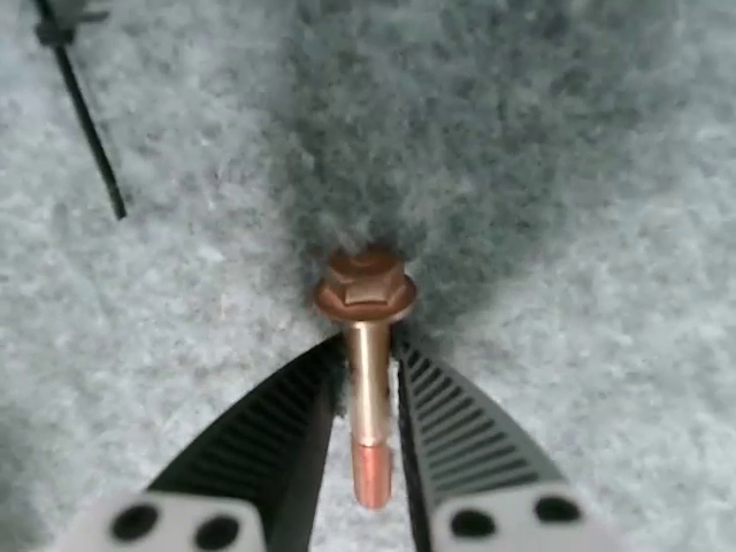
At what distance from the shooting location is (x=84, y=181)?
0.378 feet

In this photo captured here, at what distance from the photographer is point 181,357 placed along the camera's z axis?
135mm

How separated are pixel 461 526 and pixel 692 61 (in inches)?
3.83

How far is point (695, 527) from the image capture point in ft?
0.52

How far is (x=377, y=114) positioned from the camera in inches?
4.29

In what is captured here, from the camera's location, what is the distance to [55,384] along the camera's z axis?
0.14m

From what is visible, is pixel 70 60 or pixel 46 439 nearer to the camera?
pixel 70 60

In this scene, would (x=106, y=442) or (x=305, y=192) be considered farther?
(x=106, y=442)

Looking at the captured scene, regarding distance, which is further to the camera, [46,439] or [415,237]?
[46,439]

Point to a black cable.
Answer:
(86,128)

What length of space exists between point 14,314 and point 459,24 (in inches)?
4.95

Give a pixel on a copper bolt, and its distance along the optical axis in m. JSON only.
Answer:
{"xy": [368, 368], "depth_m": 0.118}

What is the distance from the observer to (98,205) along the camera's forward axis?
0.387 feet

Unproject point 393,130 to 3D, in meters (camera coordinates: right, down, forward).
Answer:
(0.005, -0.031, 0.110)

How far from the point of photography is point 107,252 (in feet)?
0.40

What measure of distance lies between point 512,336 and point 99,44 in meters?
0.11

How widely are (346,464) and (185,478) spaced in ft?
0.25

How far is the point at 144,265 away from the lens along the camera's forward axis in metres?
0.12

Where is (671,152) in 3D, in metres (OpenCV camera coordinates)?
(0.064, -0.026, 0.110)
